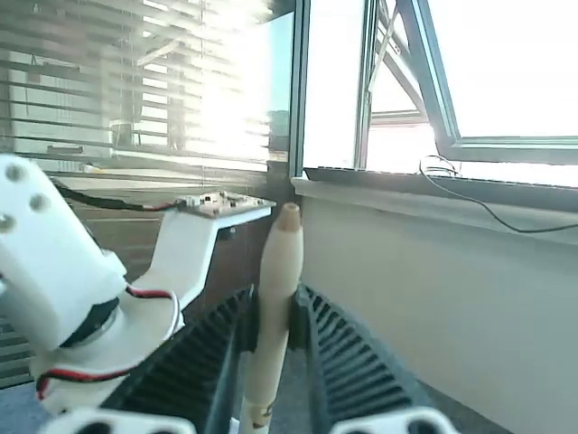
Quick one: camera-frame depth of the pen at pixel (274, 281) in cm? 12.0 centimetres
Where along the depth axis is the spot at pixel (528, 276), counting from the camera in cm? 47.0 centimetres
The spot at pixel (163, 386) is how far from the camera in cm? 8.5 centimetres
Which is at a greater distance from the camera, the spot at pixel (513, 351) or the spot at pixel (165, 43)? the spot at pixel (165, 43)
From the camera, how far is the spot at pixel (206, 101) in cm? 74.5 centimetres
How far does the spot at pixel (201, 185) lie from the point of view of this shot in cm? 74.8 centimetres
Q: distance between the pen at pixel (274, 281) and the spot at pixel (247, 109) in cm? 71.2 centimetres
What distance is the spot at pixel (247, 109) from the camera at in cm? 78.8 centimetres
